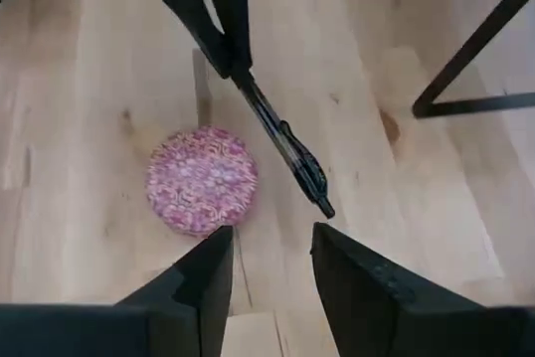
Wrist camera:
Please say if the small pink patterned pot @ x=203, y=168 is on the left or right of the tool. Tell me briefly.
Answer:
left
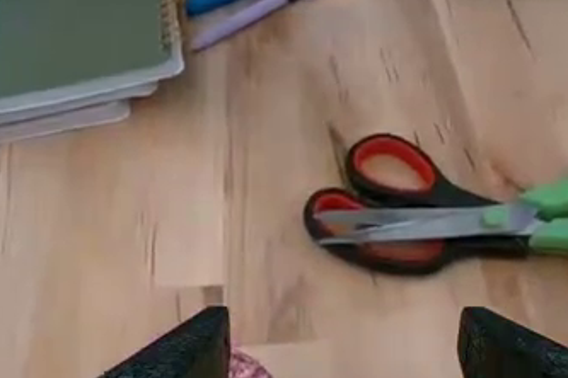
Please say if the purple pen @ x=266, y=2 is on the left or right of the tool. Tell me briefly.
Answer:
left
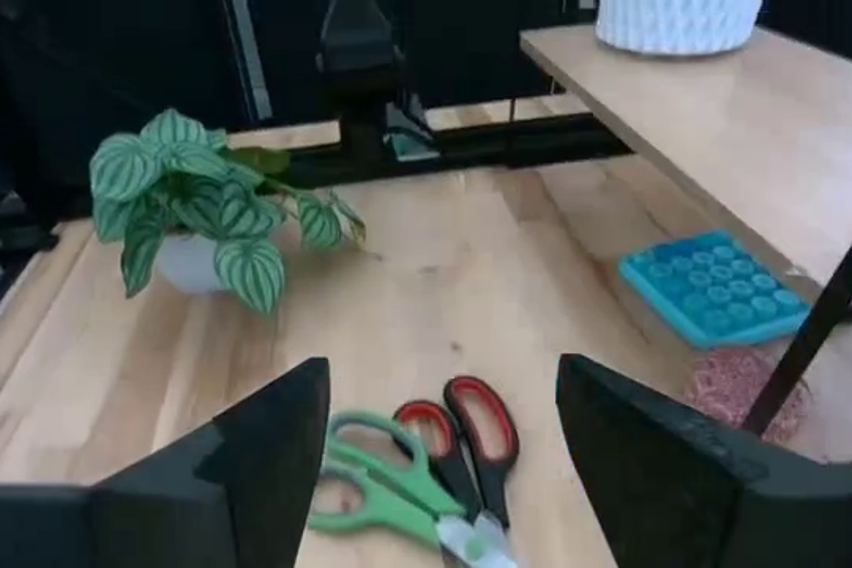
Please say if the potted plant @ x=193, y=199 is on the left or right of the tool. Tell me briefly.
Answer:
left
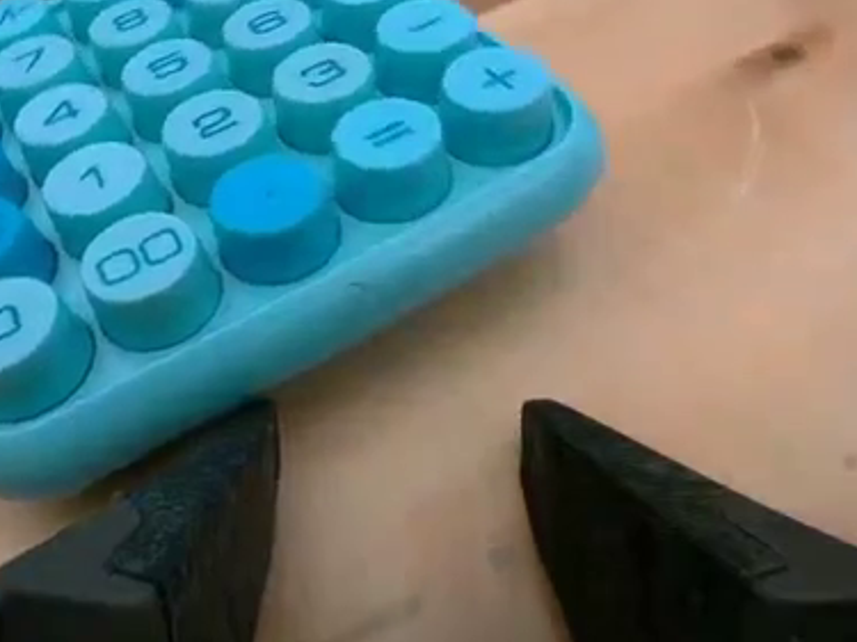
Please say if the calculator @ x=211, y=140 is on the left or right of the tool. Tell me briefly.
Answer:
left
